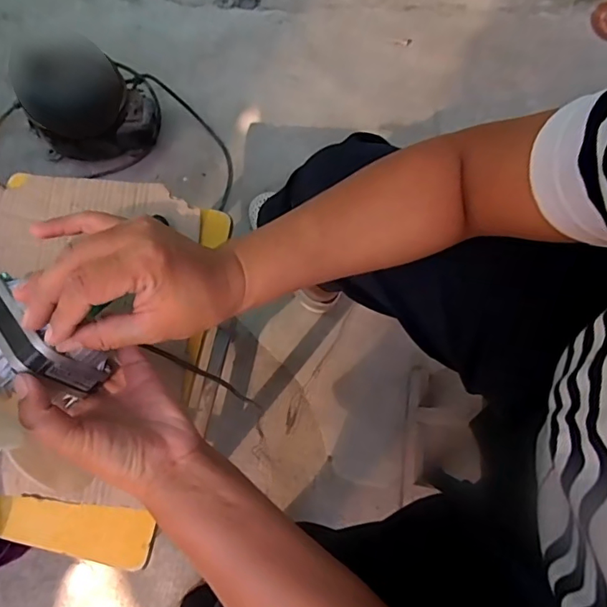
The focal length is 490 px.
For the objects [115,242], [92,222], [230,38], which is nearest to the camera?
[115,242]

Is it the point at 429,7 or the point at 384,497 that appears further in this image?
the point at 429,7

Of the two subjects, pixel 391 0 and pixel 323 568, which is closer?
pixel 323 568

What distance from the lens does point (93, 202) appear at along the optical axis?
0.457 m

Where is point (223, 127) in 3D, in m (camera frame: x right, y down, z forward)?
(-0.171, -0.361, 0.996)

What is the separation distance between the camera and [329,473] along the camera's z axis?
839mm

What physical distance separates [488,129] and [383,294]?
0.603ft

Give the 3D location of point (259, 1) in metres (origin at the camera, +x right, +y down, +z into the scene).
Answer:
(-0.104, -0.657, 1.076)

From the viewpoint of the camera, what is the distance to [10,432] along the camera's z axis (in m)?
0.264

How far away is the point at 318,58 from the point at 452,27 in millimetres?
300

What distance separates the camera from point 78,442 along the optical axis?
0.916 ft

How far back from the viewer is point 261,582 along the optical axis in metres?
0.290

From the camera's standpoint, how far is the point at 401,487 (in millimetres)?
844

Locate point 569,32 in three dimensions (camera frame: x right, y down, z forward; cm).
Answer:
(54.8, -57.0, 112.6)

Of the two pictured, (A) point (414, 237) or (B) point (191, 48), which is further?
(B) point (191, 48)

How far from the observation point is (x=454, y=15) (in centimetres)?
112.2

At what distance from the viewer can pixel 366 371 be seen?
886mm

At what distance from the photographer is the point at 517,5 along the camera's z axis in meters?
1.135

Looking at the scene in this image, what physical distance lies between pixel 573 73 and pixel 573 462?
1038 millimetres

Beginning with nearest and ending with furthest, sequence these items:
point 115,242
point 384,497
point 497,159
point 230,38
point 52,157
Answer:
point 115,242, point 497,159, point 384,497, point 52,157, point 230,38

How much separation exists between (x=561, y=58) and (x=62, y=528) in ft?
4.097

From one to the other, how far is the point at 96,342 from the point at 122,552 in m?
0.206

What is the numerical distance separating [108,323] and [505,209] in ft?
0.900
